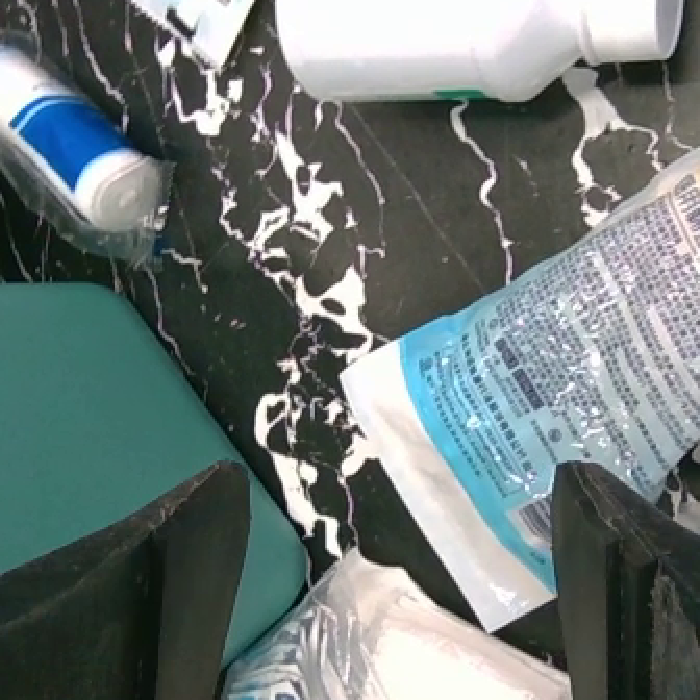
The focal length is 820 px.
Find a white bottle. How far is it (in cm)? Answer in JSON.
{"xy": [457, 7], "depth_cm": 19.3}
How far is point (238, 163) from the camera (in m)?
0.28
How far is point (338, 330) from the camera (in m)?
0.27
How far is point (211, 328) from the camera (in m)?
0.30
